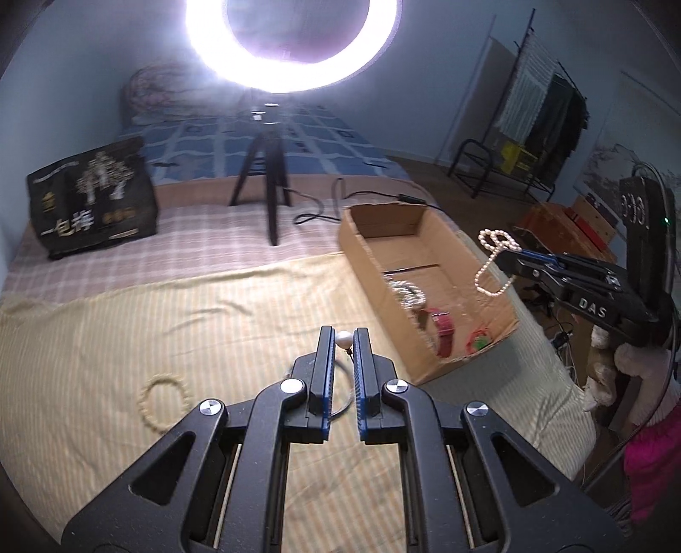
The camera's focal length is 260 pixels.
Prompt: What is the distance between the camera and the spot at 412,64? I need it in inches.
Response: 52 inches.

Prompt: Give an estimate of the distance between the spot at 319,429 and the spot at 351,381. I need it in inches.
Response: 8 inches.

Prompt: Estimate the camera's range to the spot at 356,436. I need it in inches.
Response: 8 inches.

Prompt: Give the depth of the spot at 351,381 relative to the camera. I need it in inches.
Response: 10 inches.

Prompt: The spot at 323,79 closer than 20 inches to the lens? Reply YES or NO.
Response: YES.

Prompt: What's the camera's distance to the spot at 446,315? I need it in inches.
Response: 10 inches.

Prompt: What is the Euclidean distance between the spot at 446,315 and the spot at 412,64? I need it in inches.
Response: 72 inches.

